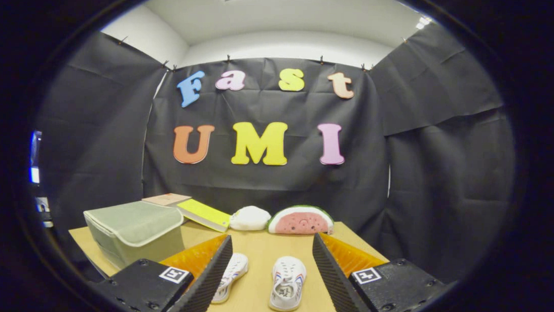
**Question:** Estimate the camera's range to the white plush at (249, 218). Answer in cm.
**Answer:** 63.2

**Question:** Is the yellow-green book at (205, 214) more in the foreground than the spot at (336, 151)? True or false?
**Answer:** True

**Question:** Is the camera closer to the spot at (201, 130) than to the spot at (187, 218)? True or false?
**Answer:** False

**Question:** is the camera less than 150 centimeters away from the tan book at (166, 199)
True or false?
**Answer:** True

